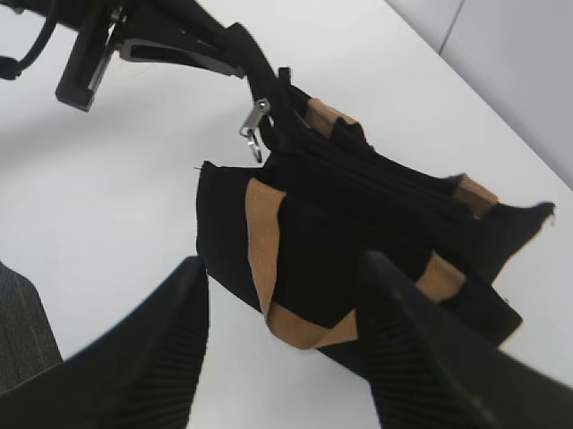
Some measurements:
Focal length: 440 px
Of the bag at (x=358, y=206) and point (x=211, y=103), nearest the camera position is the bag at (x=358, y=206).
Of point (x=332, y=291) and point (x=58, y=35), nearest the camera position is point (x=332, y=291).
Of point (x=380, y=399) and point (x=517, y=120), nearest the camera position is point (x=380, y=399).
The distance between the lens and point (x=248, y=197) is 29.5 cm.
